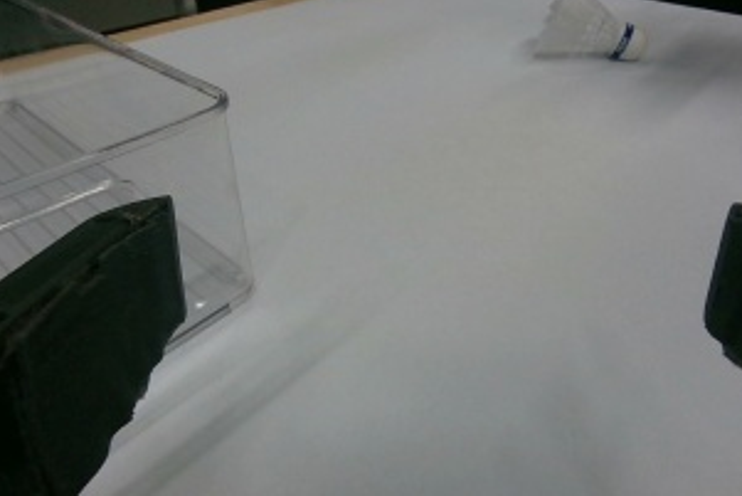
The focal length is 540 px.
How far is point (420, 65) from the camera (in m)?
0.396
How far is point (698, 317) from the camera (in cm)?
19.8
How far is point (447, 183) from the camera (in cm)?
26.6
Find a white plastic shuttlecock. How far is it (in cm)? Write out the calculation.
Pixel: (585, 33)
Opposite edges: (551, 12), (641, 53)
Size in pixels = √((641 - 551)² + (53 - 12)²) = 99 px
Actual size ≈ 7.6 cm
Depth = focal length · actual size / size in pixels = 540 · 7.6 / 99 = 41.5 cm
